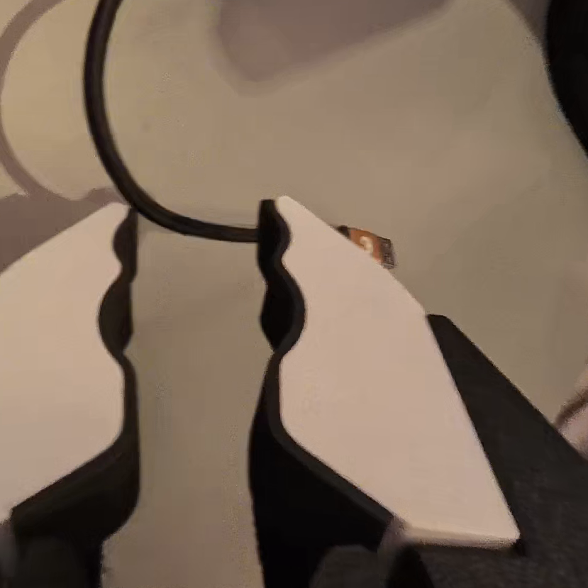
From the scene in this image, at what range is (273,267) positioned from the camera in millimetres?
105

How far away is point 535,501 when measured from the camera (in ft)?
0.24

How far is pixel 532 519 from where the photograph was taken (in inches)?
2.81

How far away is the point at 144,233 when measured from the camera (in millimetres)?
173

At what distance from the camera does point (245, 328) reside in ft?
0.69

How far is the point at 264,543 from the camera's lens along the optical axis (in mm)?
242

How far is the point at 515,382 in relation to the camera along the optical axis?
1.123 feet

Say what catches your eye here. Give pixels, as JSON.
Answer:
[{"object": "short black USB-C cable", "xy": [96, 74]}]

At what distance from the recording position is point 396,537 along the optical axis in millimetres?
67
